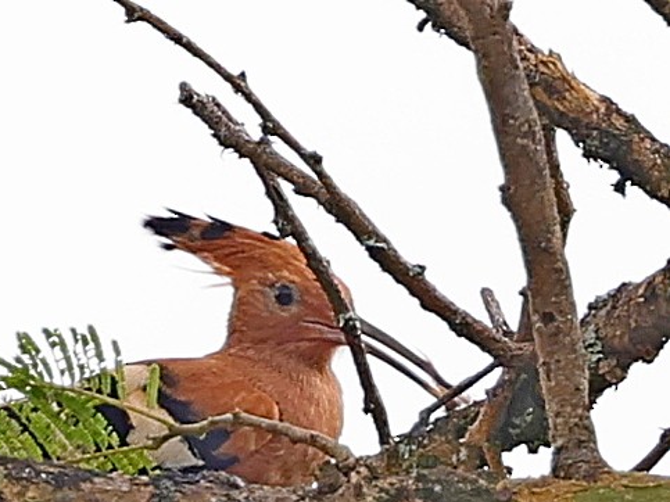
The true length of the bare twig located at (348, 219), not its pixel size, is 15.9 centimeters.
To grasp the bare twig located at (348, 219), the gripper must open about 0.8 centimeters.
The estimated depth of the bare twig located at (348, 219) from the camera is 100.7 centimeters.
